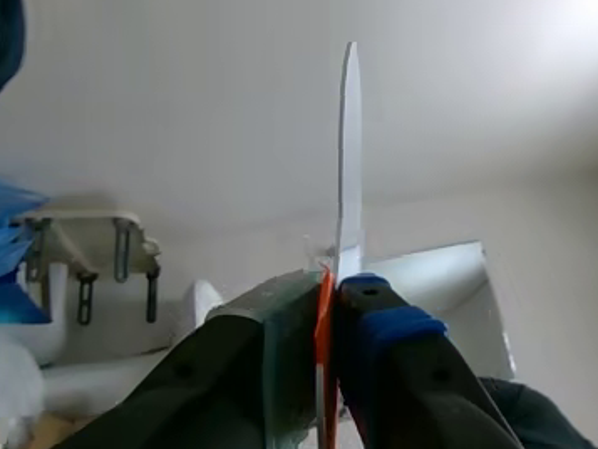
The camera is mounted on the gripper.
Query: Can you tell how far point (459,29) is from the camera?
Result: I'd say 65.2 in.
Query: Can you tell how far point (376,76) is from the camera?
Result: I'd say 71.3 in.
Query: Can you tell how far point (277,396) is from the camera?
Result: I'd say 4.1 in.
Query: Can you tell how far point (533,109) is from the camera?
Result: I'd say 82.2 in.
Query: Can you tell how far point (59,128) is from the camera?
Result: I'd say 72.1 in.
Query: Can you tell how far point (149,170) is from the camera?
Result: I'd say 83.5 in.
